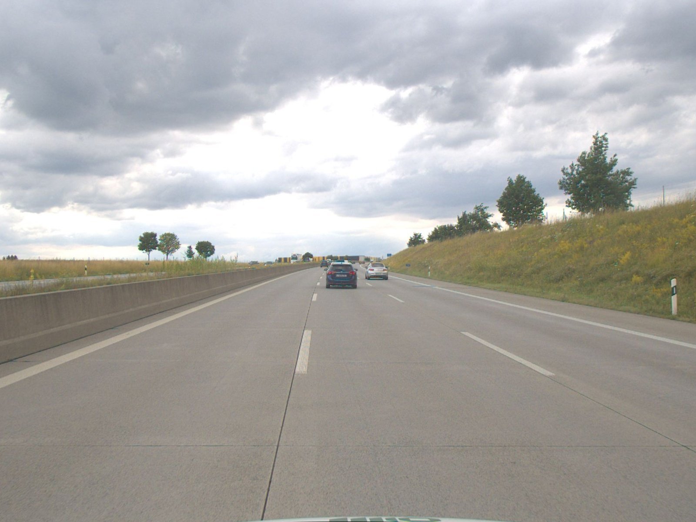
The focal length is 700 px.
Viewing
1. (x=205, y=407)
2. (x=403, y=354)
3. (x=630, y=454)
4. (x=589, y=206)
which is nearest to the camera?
(x=630, y=454)

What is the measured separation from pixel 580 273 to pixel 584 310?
18.5 m

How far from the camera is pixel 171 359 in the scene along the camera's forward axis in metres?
10.8

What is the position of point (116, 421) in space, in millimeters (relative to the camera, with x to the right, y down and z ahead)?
(-2195, 1453, 6668)

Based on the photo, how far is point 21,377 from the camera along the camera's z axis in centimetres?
912

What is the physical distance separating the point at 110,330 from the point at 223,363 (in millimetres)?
5756

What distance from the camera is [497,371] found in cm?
982

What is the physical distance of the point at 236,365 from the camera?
10217 millimetres

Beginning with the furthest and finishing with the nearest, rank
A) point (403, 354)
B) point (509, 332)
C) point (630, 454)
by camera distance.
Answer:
point (509, 332) > point (403, 354) > point (630, 454)

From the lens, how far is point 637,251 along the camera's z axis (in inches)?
1479

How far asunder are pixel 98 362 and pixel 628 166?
227 feet

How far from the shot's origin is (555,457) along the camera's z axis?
18.4 feet

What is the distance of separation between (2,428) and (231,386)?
9.00 feet

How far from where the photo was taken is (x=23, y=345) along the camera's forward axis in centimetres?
1104

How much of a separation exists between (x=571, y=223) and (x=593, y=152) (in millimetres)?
12467

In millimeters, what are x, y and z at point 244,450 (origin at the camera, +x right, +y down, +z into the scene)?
(-843, 1462, 5701)

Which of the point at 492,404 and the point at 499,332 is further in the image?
the point at 499,332

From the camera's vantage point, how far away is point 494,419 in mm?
6771

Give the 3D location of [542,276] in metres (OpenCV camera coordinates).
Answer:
(12.53, 0.96, 45.24)

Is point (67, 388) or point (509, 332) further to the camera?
point (509, 332)

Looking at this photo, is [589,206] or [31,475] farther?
[589,206]

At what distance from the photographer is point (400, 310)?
873 inches

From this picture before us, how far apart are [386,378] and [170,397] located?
2.87m
